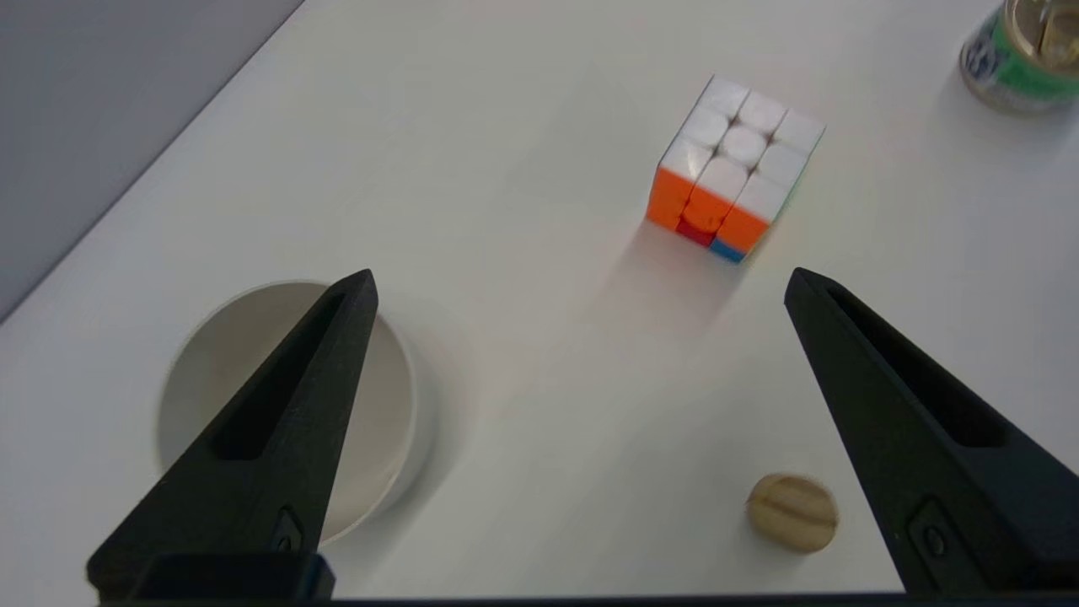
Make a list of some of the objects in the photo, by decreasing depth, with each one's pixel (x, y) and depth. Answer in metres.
white bowl: [389, 436], 0.274 m
green tin can: [1024, 58], 0.263 m
rubik's cube: [736, 160], 0.238 m
small wooden knob: [798, 513], 0.234 m

